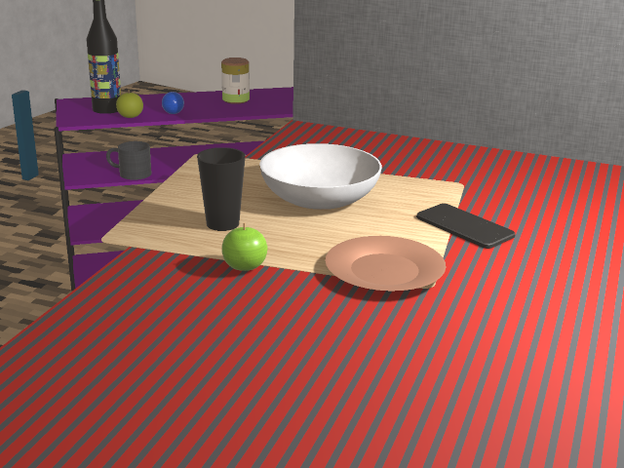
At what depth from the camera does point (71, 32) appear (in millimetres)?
4872

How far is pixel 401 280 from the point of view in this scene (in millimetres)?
1220

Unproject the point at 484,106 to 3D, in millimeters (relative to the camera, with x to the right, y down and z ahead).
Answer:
(331, -245, 1732)

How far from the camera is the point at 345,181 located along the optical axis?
1.52 metres

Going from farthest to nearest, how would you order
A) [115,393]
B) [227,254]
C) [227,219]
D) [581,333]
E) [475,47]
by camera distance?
1. [475,47]
2. [227,219]
3. [227,254]
4. [581,333]
5. [115,393]

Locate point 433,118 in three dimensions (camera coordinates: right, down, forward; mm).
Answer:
(240, -228, 1778)

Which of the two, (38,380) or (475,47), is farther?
(475,47)

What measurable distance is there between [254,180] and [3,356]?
2.001 ft

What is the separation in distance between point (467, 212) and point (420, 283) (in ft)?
0.88

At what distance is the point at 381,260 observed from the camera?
1.27m

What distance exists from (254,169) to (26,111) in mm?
2585

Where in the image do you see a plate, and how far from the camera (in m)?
(385, 263), 1.264 m

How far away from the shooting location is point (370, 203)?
1.47 metres

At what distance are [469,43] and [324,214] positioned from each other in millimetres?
506

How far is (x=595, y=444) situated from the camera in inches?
36.21

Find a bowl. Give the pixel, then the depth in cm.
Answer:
(320, 173), 153.5 cm

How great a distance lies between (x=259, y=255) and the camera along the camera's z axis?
1.22 metres

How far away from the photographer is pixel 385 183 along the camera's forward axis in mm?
1543

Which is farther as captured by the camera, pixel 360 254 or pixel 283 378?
pixel 360 254
